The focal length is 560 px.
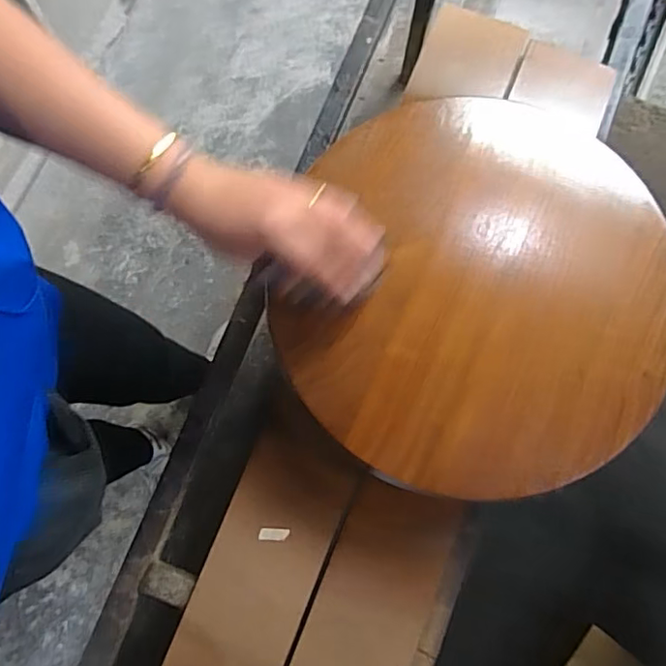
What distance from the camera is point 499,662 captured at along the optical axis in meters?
0.83

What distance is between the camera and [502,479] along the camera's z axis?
51.6cm

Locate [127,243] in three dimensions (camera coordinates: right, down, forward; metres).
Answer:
(-0.538, -0.232, 1.465)

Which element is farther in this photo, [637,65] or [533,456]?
[637,65]

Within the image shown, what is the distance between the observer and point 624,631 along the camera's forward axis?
87.4 centimetres

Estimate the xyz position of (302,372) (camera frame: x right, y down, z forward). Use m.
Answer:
(-0.030, 0.039, 0.540)

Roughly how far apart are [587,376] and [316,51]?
138.4cm

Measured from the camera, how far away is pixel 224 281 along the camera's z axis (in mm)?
1449

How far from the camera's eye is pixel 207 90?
1577mm

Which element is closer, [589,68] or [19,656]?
[589,68]

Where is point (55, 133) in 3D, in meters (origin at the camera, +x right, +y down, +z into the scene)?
(-0.206, -0.147, 0.419)

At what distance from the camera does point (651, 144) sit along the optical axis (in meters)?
1.10

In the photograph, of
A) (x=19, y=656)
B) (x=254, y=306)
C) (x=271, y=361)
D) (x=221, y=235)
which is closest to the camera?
(x=221, y=235)

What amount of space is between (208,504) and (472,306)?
581 mm

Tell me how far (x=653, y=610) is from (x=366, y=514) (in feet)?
2.02

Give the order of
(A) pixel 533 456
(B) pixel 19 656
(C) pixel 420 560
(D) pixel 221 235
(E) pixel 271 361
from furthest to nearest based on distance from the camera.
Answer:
(B) pixel 19 656, (E) pixel 271 361, (C) pixel 420 560, (A) pixel 533 456, (D) pixel 221 235

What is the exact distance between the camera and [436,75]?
73.1 centimetres

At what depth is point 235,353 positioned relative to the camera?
662 millimetres

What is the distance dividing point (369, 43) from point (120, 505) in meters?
1.10

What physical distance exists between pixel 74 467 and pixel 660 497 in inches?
36.63

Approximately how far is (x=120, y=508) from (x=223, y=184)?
1071 millimetres

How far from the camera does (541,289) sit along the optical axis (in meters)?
0.58

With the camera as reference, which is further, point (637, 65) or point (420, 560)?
point (637, 65)
